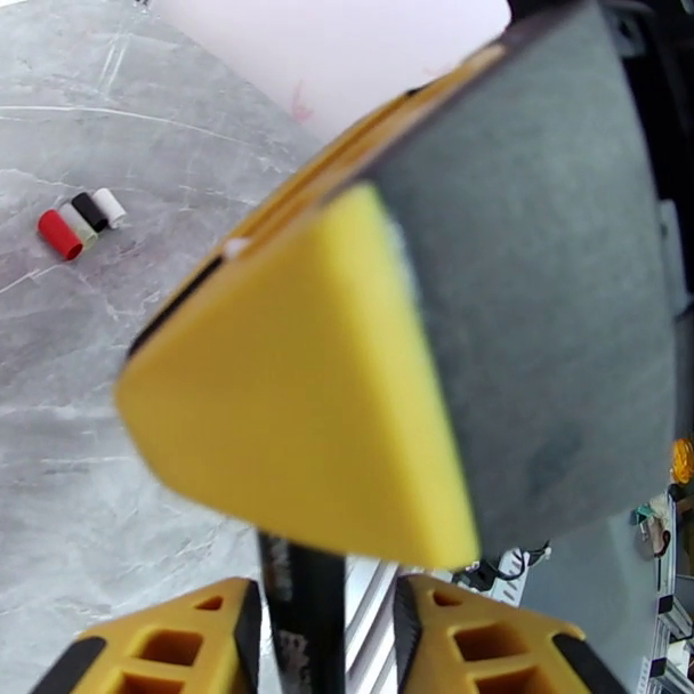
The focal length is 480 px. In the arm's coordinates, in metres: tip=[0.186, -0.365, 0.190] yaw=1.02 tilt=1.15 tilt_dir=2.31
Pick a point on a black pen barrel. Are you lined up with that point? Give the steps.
Black pen barrel: at (303, 623)
Spot straight below the gripper: (344, 594)
Offset right in the picture ≈ -0.013 m
Offset up in the picture ≈ -0.007 m
Picture right, in the arm's axes = (cos(yaw), sin(yaw)) = (cos(1.02), sin(1.02)) = (0.523, 0.852)
Picture up, in the arm's axes = (-sin(yaw), cos(yaw)) = (-0.852, 0.523)
Move = offset right × picture right + offset up × picture up = -0.013 × (0.523, 0.852) + (-0.007) × (-0.852, 0.523) = (-0.001, -0.015) m
New position = tip + move = (0.186, -0.365) + (-0.001, -0.015) = (0.185, -0.380) m
Distance to move = √((-0.001)² + (-0.015)²) = 0.015 m
Lined up (within 0.02 m)? 0.015 < 0.02, so yes
